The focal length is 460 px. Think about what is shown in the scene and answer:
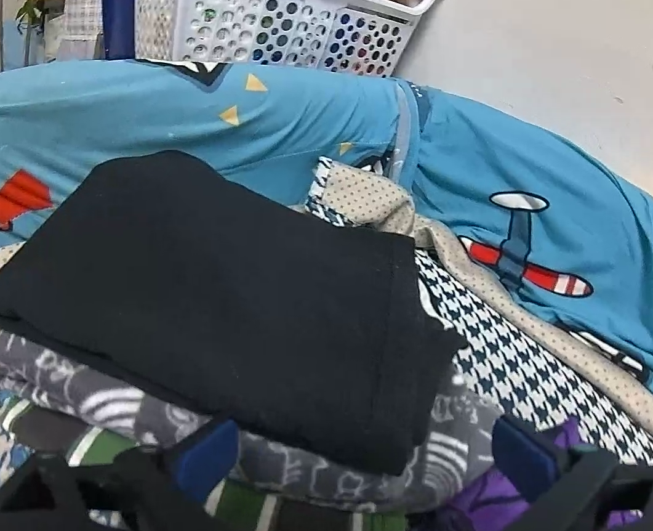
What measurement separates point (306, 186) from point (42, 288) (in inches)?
13.64

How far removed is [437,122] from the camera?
549 mm

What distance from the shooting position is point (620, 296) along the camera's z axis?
39.5cm

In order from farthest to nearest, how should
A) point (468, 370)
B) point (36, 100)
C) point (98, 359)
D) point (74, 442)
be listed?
1. point (468, 370)
2. point (36, 100)
3. point (74, 442)
4. point (98, 359)

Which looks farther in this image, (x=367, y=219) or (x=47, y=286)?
(x=367, y=219)

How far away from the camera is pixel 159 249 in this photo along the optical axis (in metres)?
0.244

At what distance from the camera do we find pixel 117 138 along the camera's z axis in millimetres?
350

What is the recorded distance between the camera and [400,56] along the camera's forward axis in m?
0.707

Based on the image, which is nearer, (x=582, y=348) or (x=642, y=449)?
(x=642, y=449)

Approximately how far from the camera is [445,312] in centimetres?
42.5

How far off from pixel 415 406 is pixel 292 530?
0.301 ft

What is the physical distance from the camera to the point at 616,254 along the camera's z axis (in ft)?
1.313

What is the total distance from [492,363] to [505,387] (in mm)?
28

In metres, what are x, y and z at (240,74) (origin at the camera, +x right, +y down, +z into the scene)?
(-0.086, -0.187, 0.418)

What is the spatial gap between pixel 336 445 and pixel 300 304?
87 millimetres

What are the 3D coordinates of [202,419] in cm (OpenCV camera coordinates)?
(-5.7, 6.8, 19.4)

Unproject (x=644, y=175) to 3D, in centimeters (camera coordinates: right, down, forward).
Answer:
(37.2, -11.9, 44.4)

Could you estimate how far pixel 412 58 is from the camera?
690mm

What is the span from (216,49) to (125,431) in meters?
0.442

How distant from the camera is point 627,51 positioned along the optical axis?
42.7 centimetres

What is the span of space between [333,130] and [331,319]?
30.9 cm

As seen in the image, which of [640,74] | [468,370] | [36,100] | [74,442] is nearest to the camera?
[74,442]

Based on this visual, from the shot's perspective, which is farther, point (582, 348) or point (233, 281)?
point (582, 348)
